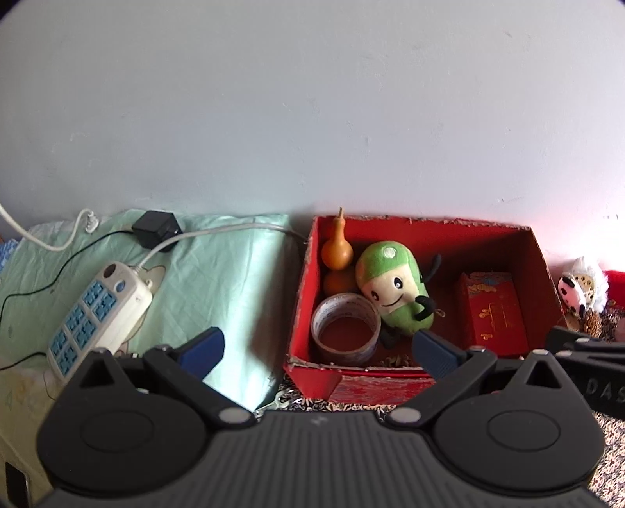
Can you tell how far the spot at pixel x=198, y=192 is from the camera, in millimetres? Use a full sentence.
Along the camera's viewing axis, the spot at pixel x=198, y=192 is 371 millimetres out.

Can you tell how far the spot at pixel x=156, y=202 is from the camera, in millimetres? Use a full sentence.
Along the camera's viewing axis, the spot at pixel x=156, y=202 is 394 millimetres out.

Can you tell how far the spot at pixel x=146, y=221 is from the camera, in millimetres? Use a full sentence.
Along the camera's viewing axis, the spot at pixel x=146, y=221 is 343 millimetres out.

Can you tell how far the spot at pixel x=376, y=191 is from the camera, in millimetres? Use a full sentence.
Along the camera's viewing axis, the spot at pixel x=376, y=191 is 334 millimetres out.

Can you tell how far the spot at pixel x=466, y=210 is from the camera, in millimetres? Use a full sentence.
Along the camera's viewing axis, the spot at pixel x=466, y=210 is 328 millimetres out.

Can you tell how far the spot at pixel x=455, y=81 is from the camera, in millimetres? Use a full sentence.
Along the camera's viewing axis, the spot at pixel x=455, y=81 is 216 millimetres out.

